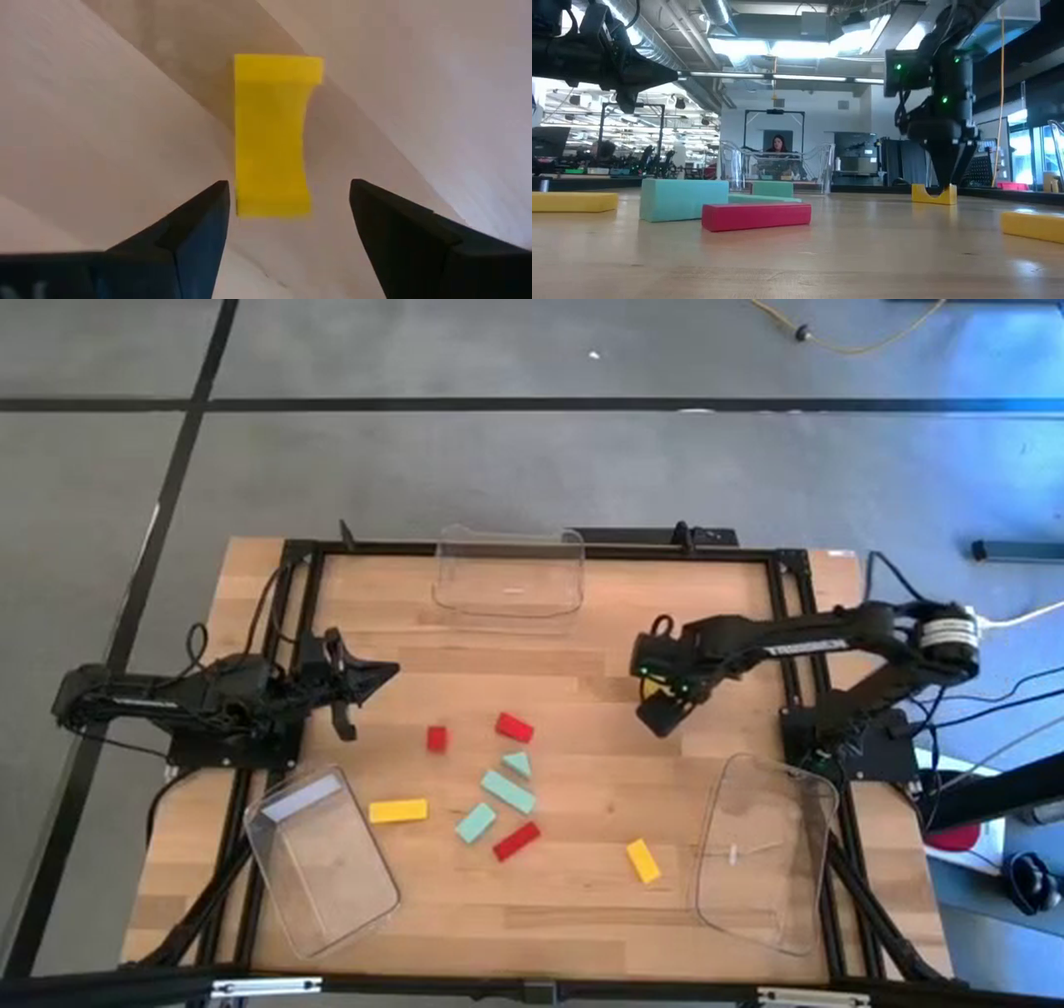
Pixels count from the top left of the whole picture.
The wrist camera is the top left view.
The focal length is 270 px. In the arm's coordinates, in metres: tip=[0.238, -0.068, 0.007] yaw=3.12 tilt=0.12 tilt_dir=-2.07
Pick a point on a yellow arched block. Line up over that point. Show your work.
Yellow arched block: at (270, 132)
Spot straight below the gripper: (290, 193)
Offset right in the picture ≈ -0.009 m
Offset up in the picture ≈ 0.025 m
Picture right, in the arm's axes = (cos(yaw), sin(yaw)) = (cos(3.12), sin(3.12)) = (-1.000, 0.022)
Picture up, in the arm's axes = (-sin(yaw), cos(yaw)) = (-0.022, -1.000)
Move = offset right · picture right + offset up · picture up = -0.009 · (-1.000, 0.022) + 0.025 · (-0.022, -1.000) = (0.008, -0.025) m
Target = tip + move = (0.238, -0.068) + (0.008, -0.025) = (0.246, -0.093) m
Distance to move = √(0.008² + (-0.025)²) = 0.026 m
Lined up before moving (within 0.02 m)? 0.026 ≥ 0.02, so no
